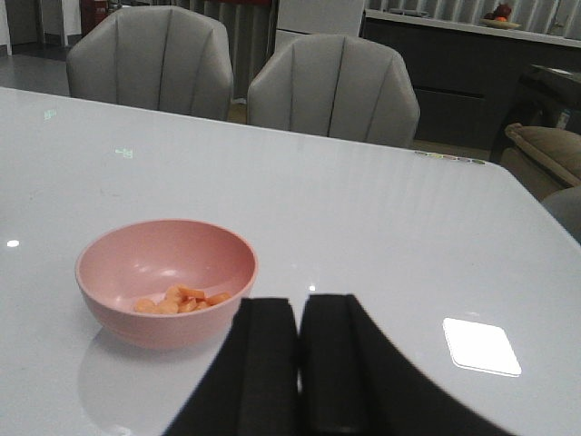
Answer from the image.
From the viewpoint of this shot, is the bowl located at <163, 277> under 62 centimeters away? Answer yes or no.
Yes

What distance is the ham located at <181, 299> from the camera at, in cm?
Looks like 37.2 centimeters.

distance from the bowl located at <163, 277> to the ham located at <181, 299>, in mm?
approx 40 millimeters

